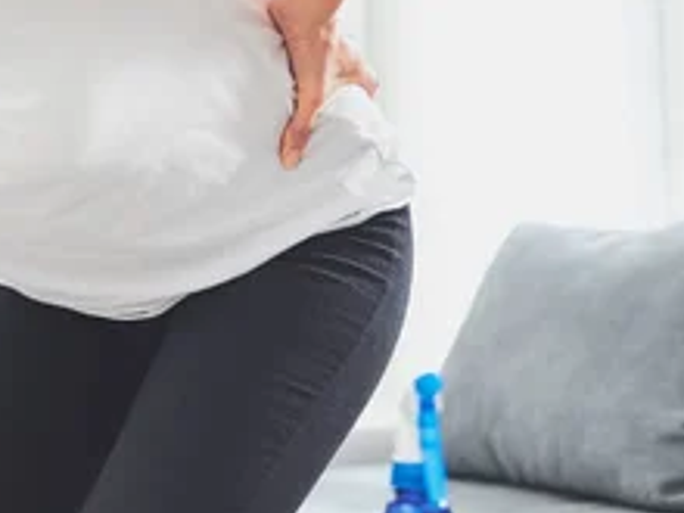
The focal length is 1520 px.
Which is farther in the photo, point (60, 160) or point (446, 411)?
point (446, 411)

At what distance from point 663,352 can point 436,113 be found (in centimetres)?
161

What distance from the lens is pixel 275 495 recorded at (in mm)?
1050

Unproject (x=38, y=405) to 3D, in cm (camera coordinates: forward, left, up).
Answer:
(113, 23, -11)

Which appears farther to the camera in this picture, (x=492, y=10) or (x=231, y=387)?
(x=492, y=10)

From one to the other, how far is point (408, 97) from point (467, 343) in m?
1.33

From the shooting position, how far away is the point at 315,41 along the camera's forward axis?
108 cm

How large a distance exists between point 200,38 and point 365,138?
0.51 ft

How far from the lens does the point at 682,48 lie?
3623 mm

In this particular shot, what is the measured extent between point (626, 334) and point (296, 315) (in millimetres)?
1341

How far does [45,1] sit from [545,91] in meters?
2.83

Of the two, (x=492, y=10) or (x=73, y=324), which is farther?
(x=492, y=10)

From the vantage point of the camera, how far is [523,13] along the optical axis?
3735 millimetres

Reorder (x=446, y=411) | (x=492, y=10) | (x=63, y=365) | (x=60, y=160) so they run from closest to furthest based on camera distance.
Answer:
(x=60, y=160)
(x=63, y=365)
(x=446, y=411)
(x=492, y=10)

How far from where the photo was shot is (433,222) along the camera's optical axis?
3.76 meters

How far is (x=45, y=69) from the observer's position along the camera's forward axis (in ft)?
3.17

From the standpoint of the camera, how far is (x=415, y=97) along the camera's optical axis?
3.80 meters

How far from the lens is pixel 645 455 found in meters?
2.21

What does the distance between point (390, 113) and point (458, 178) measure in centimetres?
26

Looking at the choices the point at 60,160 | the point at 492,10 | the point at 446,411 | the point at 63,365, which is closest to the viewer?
the point at 60,160

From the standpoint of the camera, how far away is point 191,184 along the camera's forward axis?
3.35 ft

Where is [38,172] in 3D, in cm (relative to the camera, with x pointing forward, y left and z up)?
(98, 20, 5)

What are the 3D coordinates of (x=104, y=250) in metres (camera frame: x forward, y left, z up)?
(1.05, 0.16, 0.00)
